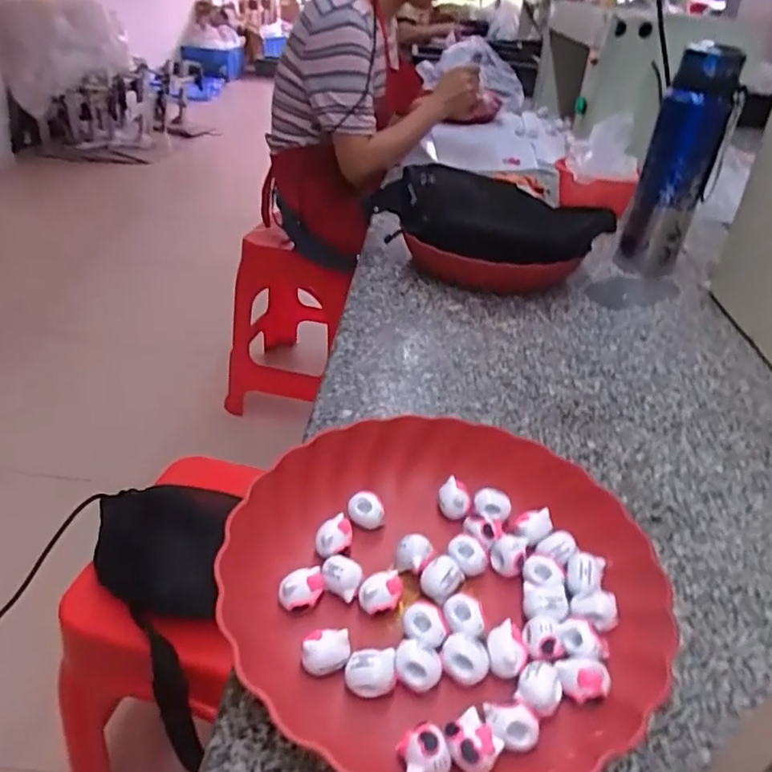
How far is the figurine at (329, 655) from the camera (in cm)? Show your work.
Endpoints: (301, 652), (351, 652)
True span ≈ 2.7 cm
Span in the image = 351 - 301 = 50 px
Focal length ≈ 600 px
Distance from the camera = focal length · true span / span in the image = 600 · 2.7 / 50 = 32.4 cm
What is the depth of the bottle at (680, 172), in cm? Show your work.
Endpoints: (720, 43), (643, 274)
True span ≈ 30.9 cm
Span in the image = √((720 - 643)² + (274 - 43)²) = 243 px
Distance from the camera = focal length · true span / span in the image = 600 · 30.9 / 243 = 76.3 cm
